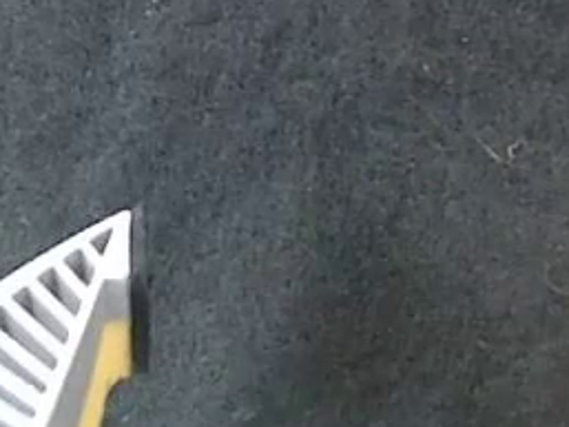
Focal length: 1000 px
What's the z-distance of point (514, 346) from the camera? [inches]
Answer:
Approximately 6.0 in.
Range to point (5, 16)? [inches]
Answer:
It's roughly 6.4 in from the lens.
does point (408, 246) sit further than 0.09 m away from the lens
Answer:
yes
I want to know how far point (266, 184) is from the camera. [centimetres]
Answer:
Point (266, 184) sits about 15.6 cm away.
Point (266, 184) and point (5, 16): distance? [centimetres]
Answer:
Estimated: 5.2 cm.
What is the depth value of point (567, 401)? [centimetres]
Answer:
About 15.0 cm from the camera.
